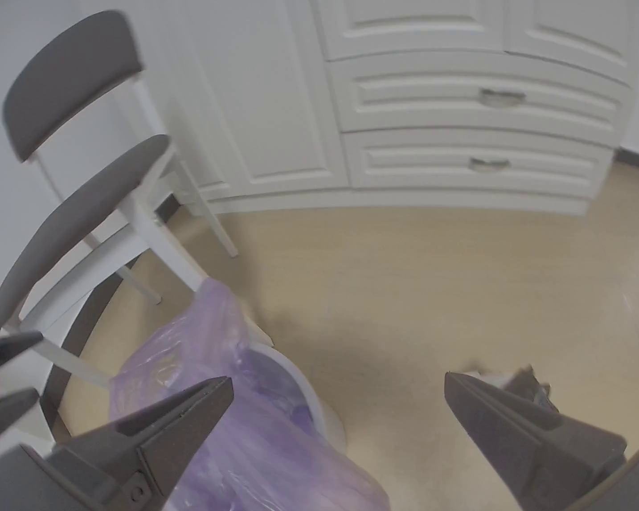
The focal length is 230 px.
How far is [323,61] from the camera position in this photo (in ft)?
1.456

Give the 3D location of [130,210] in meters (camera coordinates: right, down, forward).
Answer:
(-0.216, -0.052, 0.221)

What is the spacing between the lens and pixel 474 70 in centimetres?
35.4

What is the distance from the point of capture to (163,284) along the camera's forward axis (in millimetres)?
774

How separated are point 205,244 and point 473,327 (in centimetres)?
91.5

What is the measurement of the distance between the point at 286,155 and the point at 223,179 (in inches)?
11.49

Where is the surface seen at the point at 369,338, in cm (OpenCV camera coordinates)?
(10.4, 17.6, 46.4)

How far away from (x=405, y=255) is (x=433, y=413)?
37.9 cm

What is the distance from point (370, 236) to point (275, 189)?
37.9cm

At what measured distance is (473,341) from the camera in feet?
1.279

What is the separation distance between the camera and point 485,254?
0.514 meters

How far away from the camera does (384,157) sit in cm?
60.1

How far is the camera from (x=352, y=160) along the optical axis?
0.637 metres

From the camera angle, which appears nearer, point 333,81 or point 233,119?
point 333,81

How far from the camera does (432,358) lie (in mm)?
395

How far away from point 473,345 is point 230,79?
871mm

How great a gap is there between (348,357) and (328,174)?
1.720 ft

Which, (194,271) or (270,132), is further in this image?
(270,132)

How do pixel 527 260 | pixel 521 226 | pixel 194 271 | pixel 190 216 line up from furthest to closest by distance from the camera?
pixel 190 216 > pixel 521 226 > pixel 527 260 > pixel 194 271

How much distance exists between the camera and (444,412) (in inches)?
12.77

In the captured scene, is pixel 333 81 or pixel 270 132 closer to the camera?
pixel 333 81

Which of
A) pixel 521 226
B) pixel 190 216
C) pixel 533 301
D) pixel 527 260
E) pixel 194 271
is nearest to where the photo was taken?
pixel 194 271

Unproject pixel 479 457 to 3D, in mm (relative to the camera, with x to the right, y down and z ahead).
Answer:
(264, 339, 251)
